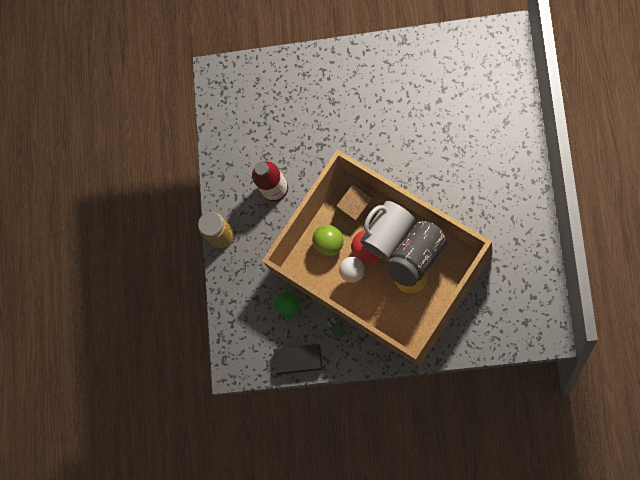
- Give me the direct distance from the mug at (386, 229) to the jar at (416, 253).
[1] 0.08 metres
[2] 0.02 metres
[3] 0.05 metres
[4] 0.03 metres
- [1] 0.08 metres
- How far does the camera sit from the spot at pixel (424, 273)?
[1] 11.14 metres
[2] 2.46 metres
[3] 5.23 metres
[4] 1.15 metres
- [2] 2.46 metres
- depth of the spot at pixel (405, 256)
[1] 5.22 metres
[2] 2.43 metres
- [2] 2.43 metres
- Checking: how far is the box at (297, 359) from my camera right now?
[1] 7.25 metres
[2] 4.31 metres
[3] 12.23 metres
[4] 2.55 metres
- [4] 2.55 metres
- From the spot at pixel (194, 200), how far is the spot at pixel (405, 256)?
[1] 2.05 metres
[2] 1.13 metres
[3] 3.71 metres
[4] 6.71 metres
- [2] 1.13 metres
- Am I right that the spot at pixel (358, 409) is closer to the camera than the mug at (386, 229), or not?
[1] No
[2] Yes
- [1] No
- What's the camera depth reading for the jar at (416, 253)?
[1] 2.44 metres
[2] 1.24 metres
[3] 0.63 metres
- [1] 2.44 metres
